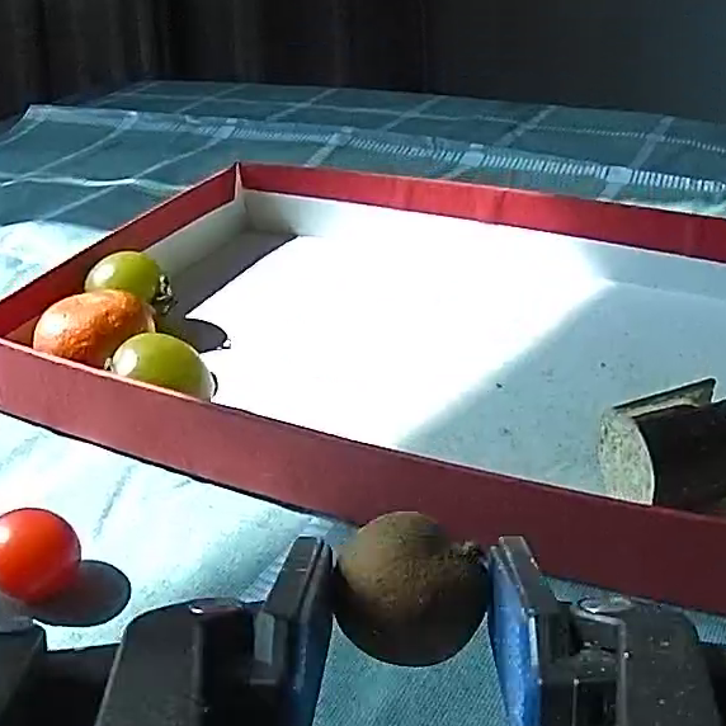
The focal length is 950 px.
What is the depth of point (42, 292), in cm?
35.1
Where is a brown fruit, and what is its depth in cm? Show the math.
Location: (413, 588)
Edge pixels: (411, 512), (411, 666)
Apparent size = 666 - 512 = 154 px
True size ≈ 2.2 cm
Distance = focal length · true size / apparent size = 950 · 2.2 / 154 = 13.6 cm
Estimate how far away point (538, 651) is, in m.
0.097
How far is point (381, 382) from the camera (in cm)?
34.0
